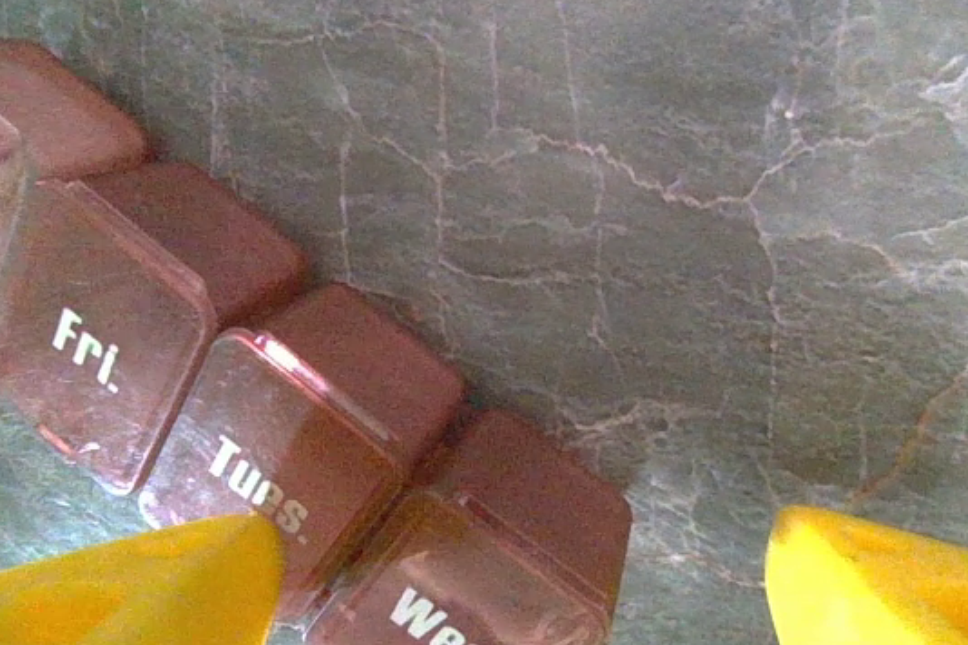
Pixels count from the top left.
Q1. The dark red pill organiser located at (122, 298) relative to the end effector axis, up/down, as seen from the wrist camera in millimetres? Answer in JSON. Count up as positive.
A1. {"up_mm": 32}

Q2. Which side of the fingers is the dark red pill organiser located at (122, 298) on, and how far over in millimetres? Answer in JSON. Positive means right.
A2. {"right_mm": -49}

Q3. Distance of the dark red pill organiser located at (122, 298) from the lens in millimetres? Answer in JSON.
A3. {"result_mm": 87}

